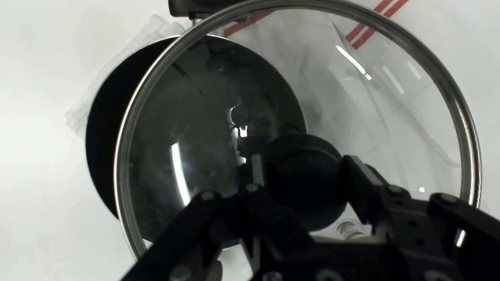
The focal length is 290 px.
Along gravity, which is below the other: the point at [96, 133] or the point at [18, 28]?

point at [18, 28]

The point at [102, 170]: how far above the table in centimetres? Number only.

10.3

